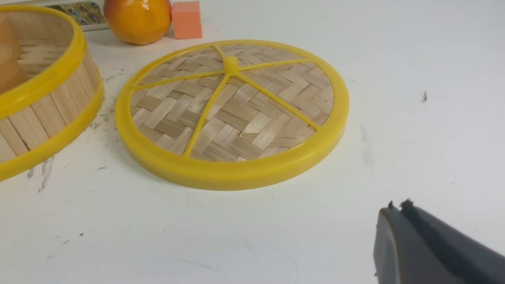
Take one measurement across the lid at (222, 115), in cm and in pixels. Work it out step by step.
Real size ≈ 21.2 cm
Edge pixels: (116, 119), (347, 111)
Apparent size = √((347 − 116)² + (119 − 111)²) = 231 px
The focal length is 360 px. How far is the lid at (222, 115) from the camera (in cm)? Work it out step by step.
Distance from the camera = focal length × real size / apparent size = 360 × 21.2 / 231 = 33.0 cm
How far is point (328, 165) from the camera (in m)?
0.302
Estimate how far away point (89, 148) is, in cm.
33.1
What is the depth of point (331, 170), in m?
0.298
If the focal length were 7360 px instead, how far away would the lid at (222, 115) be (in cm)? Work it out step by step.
Distance from the camera = focal length × real size / apparent size = 7360 × 21.2 / 231 = 675.5 cm
